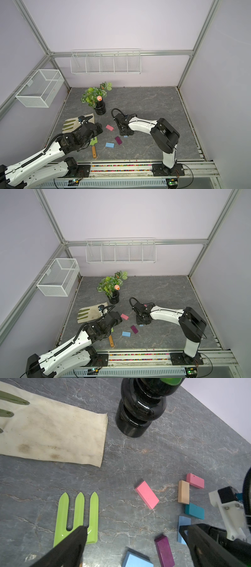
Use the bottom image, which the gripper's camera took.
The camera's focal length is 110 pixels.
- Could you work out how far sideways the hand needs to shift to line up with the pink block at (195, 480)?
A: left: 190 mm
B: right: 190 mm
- B: right: 190 mm
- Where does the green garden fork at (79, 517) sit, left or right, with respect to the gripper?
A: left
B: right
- A: left
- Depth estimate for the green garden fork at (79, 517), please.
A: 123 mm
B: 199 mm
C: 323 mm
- B: 199 mm
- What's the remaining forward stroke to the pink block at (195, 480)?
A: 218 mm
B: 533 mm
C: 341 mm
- A: 218 mm
